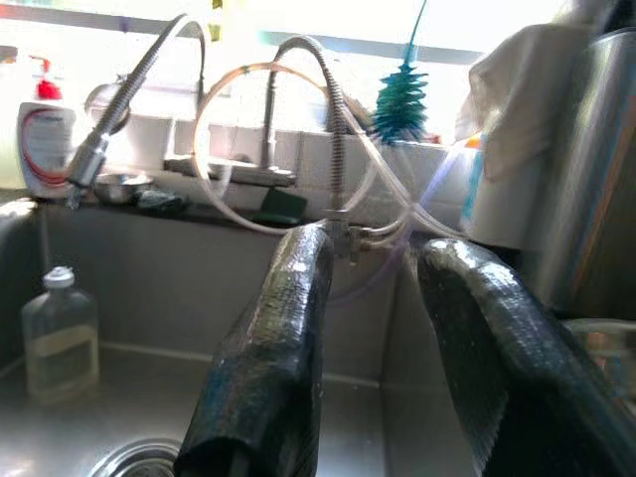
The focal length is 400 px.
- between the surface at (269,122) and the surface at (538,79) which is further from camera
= surface at (269,122)
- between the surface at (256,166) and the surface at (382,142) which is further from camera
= surface at (256,166)
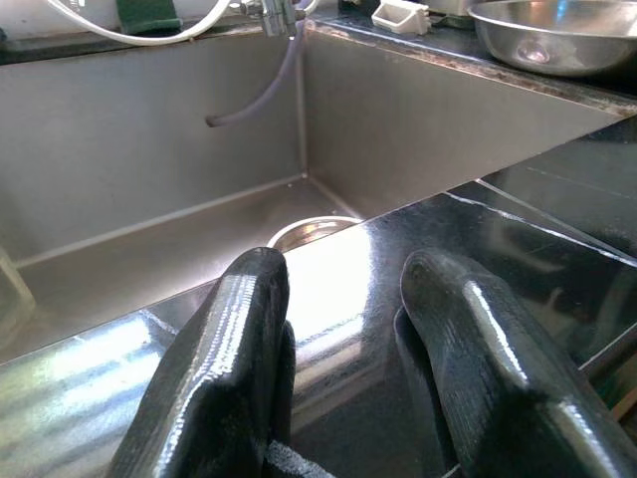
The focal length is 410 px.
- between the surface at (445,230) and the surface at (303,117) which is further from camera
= surface at (303,117)
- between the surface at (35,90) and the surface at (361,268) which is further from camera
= surface at (35,90)
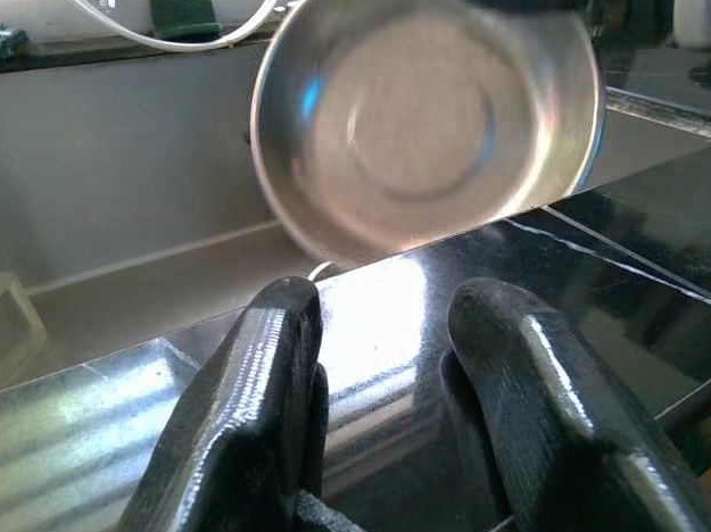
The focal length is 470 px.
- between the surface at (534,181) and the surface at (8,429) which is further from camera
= surface at (534,181)
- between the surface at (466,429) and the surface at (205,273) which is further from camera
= surface at (205,273)
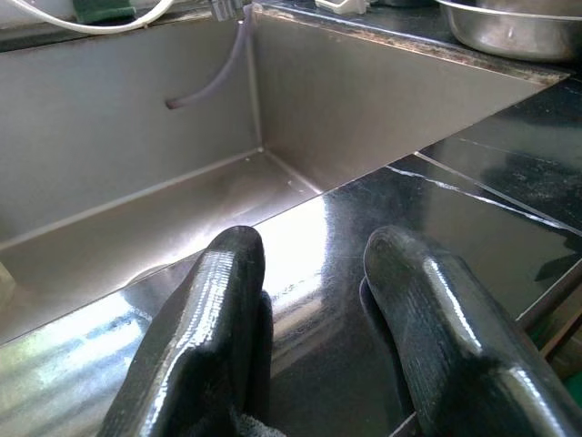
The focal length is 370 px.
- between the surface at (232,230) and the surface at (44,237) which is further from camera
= surface at (44,237)
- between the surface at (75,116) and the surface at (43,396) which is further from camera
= surface at (75,116)
